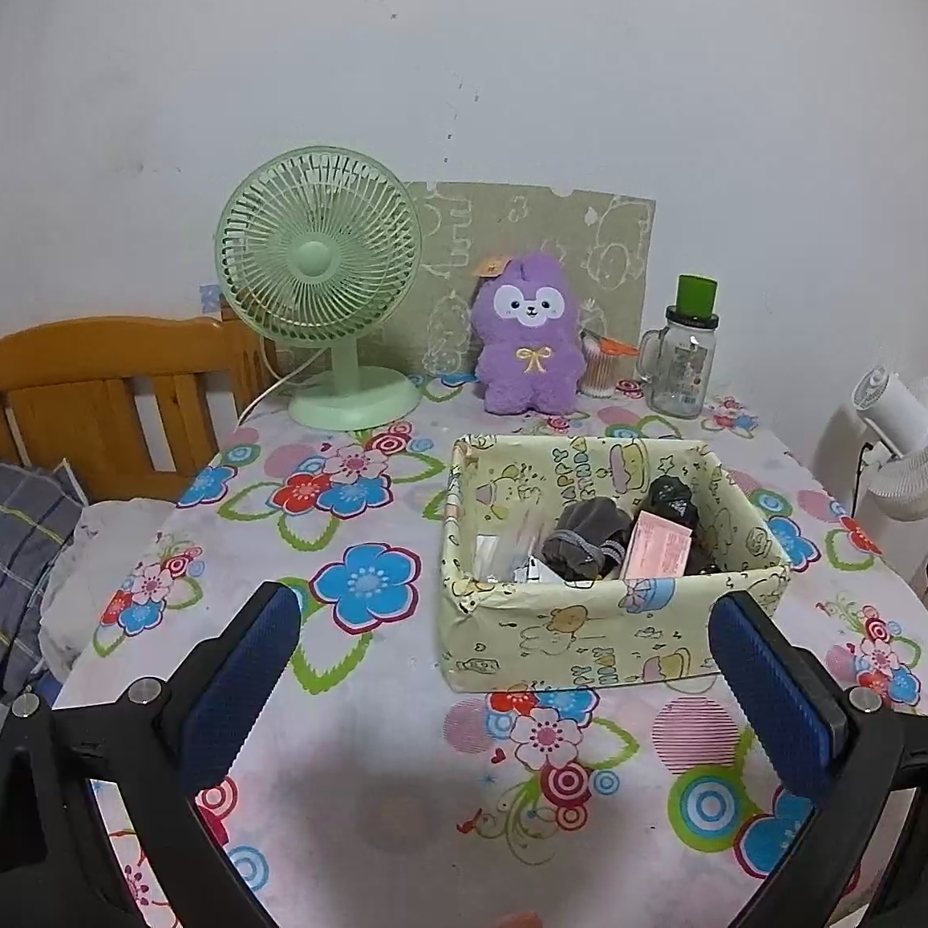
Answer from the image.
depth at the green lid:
57.3 centimeters
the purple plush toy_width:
12.6 centimeters
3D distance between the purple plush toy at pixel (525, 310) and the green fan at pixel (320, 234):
27.9 centimeters
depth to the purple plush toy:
60.7 centimeters
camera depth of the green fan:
41.8 centimeters
